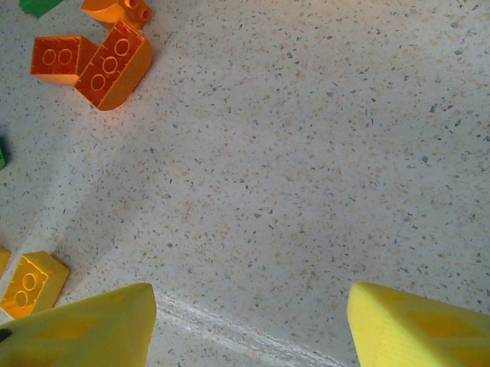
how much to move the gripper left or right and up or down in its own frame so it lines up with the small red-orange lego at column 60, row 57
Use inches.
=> left: 5.9 inches and up: 2.4 inches
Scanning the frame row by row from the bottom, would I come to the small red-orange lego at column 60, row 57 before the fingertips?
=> no
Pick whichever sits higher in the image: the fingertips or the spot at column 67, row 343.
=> the fingertips
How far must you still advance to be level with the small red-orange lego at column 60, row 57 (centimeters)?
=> approx. 18.8 centimeters
